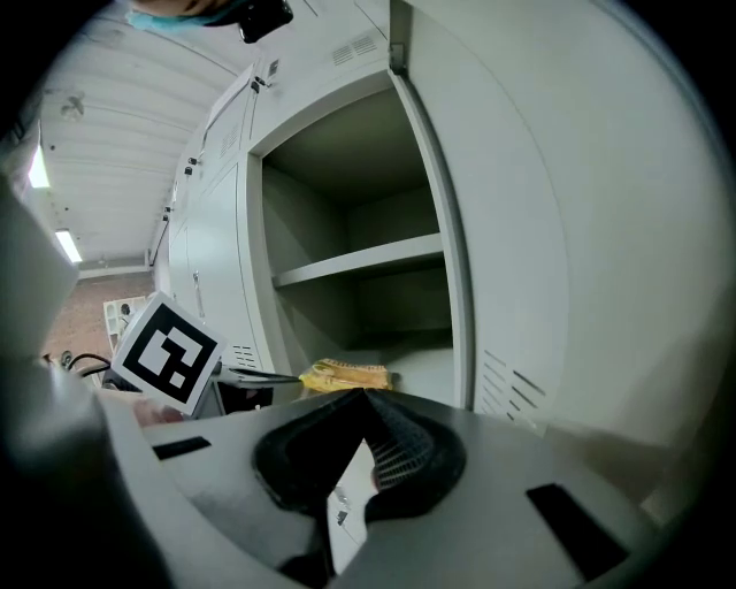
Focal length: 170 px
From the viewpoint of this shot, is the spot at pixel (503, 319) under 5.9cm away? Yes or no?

no

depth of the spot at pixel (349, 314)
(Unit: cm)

49.8

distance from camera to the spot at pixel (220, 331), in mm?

280

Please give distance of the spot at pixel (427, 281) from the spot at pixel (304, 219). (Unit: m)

0.367

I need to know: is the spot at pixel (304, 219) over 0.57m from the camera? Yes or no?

no

